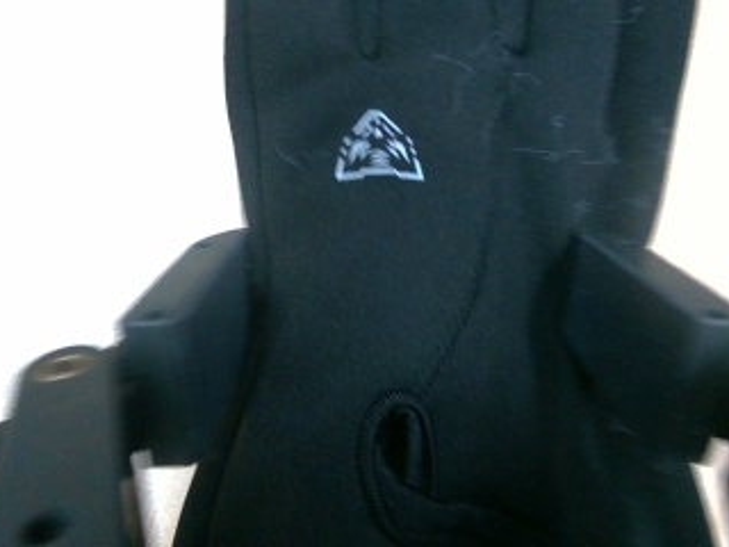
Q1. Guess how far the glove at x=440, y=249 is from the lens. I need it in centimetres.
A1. The depth is 10.9 centimetres.

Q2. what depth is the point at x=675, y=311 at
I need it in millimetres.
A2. I'd say 75 millimetres.

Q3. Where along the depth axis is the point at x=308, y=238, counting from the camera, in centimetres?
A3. Looks like 10.9 centimetres.

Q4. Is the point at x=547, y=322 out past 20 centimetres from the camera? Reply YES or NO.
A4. NO

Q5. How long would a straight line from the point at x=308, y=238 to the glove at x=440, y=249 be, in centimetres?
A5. That's roughly 2.9 centimetres.

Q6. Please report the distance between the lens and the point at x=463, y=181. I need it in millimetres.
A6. Depth: 113 millimetres.

